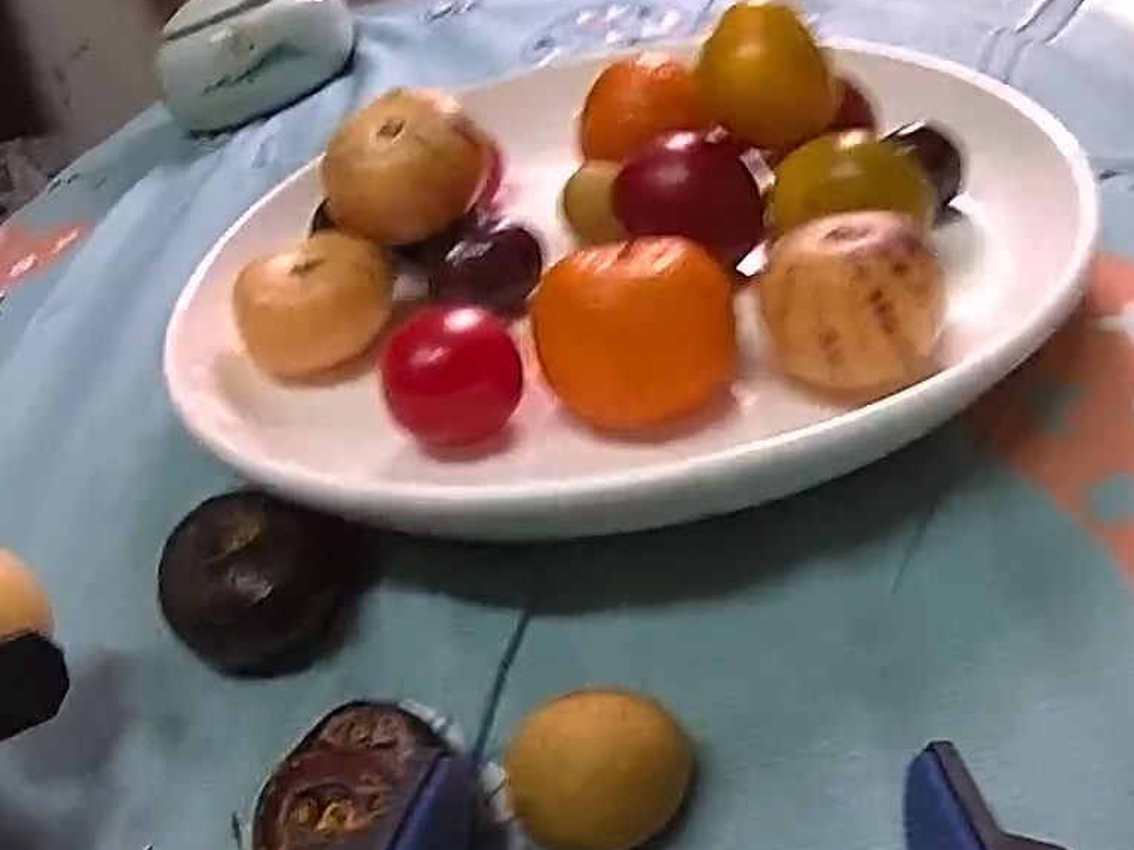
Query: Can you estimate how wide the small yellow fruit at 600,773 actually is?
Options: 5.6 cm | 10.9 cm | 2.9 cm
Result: 2.9 cm
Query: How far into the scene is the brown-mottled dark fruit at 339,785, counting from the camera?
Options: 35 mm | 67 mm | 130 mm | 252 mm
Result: 130 mm
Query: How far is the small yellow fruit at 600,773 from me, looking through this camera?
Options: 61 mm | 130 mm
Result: 130 mm
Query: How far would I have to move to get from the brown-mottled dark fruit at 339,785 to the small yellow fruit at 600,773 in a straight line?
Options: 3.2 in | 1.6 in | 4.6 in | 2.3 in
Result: 1.6 in
